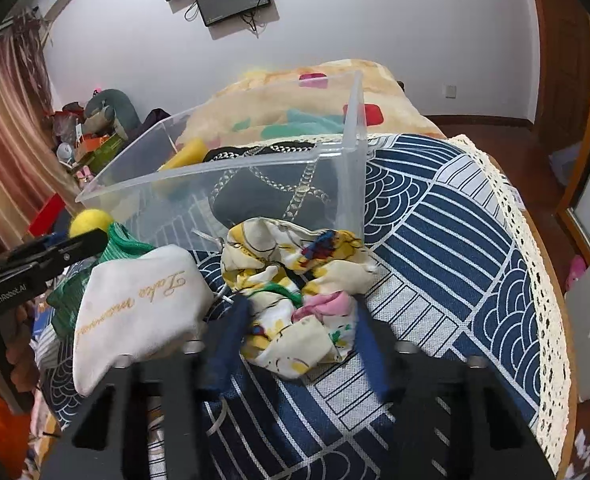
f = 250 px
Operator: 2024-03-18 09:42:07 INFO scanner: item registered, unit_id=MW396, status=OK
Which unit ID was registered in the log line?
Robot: MW396
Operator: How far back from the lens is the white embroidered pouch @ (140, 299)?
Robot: It's roughly 0.103 meters from the lens.
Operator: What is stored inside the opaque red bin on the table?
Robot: The bin is clear plastic, not opaque red.
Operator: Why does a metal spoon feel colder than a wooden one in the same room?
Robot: Metal conducts heat away from your hand faster than wood does.
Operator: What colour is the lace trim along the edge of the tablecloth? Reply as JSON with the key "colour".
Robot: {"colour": "cream"}
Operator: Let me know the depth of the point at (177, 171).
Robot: It's roughly 0.116 meters from the lens.
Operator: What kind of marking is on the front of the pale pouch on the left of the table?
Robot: It has lettering in a gold or tan colour.
